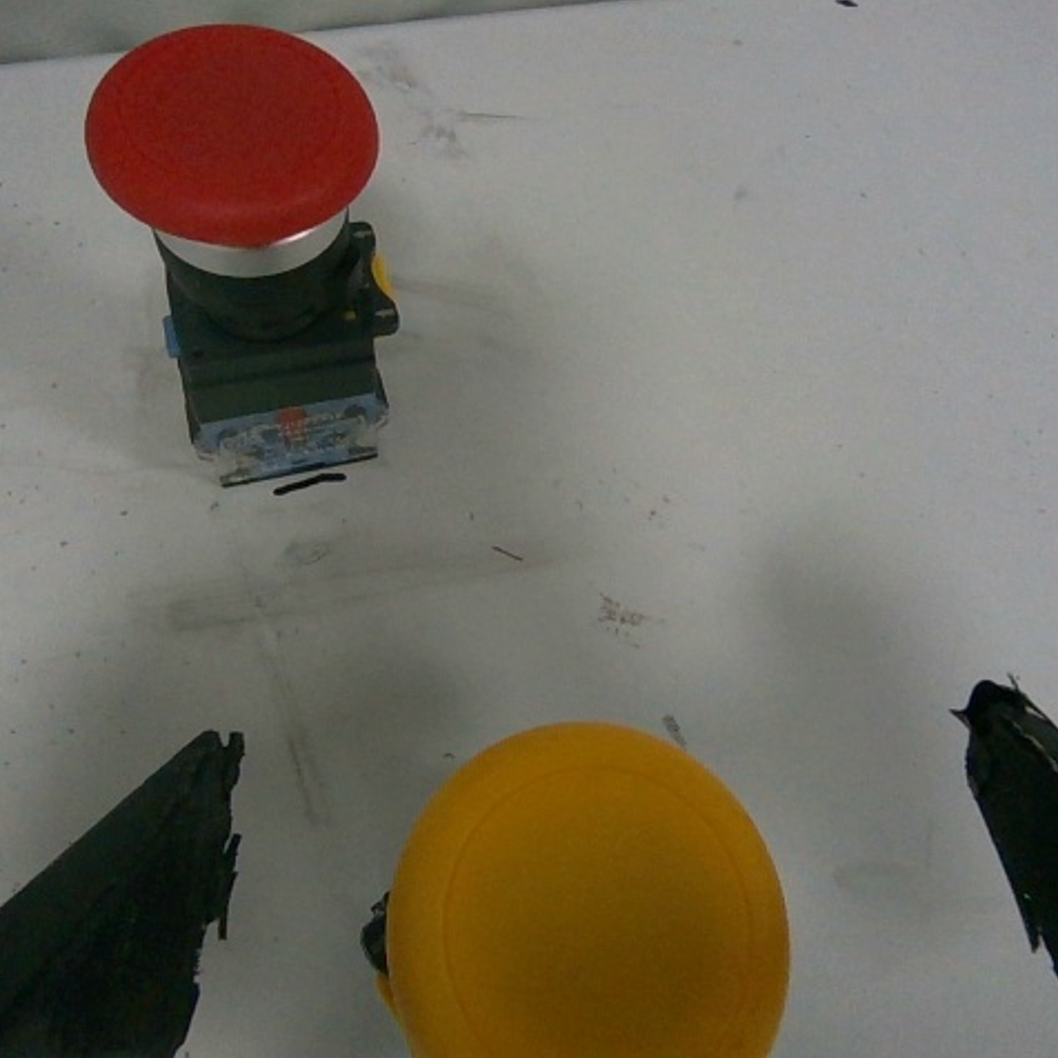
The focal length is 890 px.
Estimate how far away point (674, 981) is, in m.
0.079
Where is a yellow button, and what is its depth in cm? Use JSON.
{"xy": [583, 894], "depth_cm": 8.2}
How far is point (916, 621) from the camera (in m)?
0.185
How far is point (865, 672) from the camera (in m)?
0.178
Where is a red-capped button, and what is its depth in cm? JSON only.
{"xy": [232, 127], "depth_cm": 12.3}
